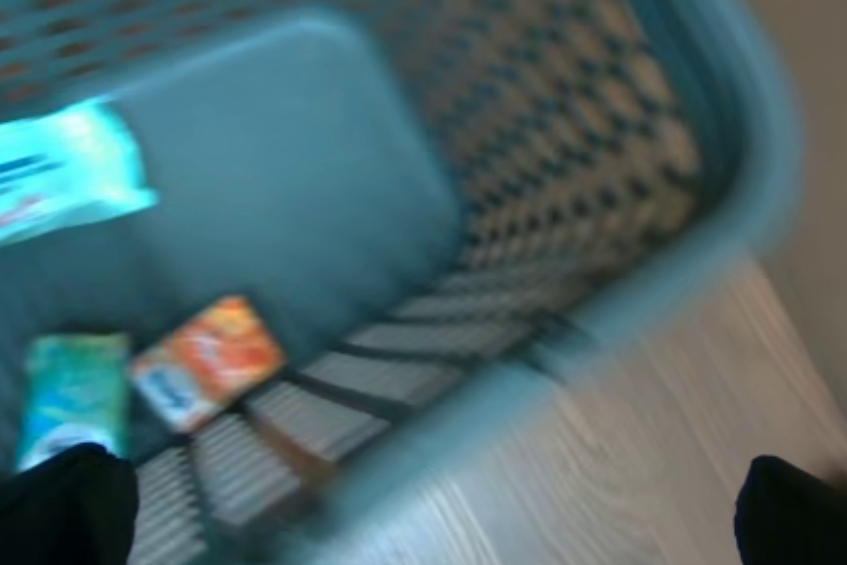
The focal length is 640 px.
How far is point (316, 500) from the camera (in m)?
0.195
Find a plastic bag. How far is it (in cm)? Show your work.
Position in the image: (28, 176)
Edges: (1, 126), (31, 236)
Size in the image = √((31 − 1)² + (236 − 126)²) = 114 px
Actual size ≈ 6.8 cm
Distance from the camera = focal length × actual size ÷ size in the image = 640 × 6.8 ÷ 114 = 38.2 cm
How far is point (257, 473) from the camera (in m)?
0.248
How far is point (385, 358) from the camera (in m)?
0.323
